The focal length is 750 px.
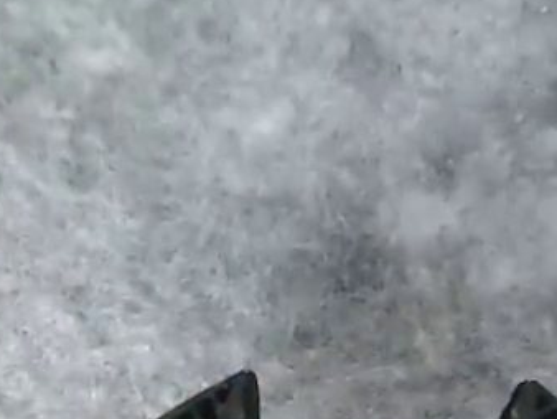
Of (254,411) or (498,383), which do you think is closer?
(254,411)

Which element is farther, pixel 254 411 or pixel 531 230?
pixel 531 230

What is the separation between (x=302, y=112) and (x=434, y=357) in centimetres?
5.2

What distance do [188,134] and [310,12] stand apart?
3.1cm

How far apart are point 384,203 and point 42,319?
0.067 meters

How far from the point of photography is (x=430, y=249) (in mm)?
140

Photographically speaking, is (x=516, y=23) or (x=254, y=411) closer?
(x=254, y=411)

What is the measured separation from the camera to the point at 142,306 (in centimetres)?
13.8

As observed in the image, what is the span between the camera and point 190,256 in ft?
0.454

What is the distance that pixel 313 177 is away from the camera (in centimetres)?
13.9

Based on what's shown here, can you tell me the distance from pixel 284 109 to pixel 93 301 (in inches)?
1.96

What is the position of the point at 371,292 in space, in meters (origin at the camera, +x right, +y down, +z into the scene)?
(0.018, 0.016, 0.140)

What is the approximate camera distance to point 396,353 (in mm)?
140

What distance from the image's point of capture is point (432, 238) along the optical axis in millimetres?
140

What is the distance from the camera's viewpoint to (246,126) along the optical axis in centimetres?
13.8

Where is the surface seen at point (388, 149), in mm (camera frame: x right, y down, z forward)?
(20, -11, 139)

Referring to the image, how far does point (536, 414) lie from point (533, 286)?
0.033 m

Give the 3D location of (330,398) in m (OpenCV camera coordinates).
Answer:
(0.010, 0.036, 0.140)

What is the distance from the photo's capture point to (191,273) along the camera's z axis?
0.139 meters

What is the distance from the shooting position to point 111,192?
0.138 metres

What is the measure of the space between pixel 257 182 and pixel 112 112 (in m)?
0.029
